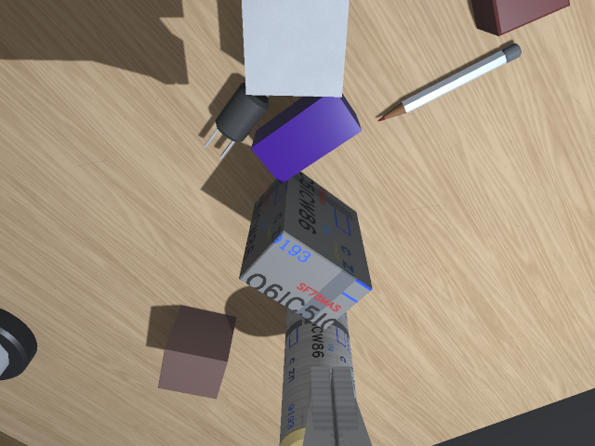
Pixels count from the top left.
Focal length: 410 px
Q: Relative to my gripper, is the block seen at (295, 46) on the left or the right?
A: Left.
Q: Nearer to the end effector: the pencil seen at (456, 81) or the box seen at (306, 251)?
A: The box.
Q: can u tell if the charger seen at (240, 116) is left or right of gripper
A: Left.
